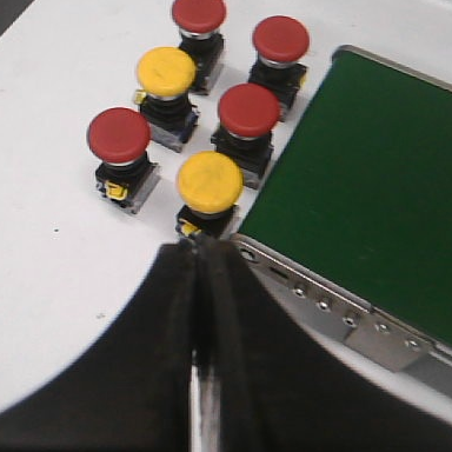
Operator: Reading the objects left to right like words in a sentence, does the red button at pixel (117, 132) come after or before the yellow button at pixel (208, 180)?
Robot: Before.
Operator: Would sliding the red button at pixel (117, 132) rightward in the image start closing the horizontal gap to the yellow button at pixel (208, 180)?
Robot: Yes.
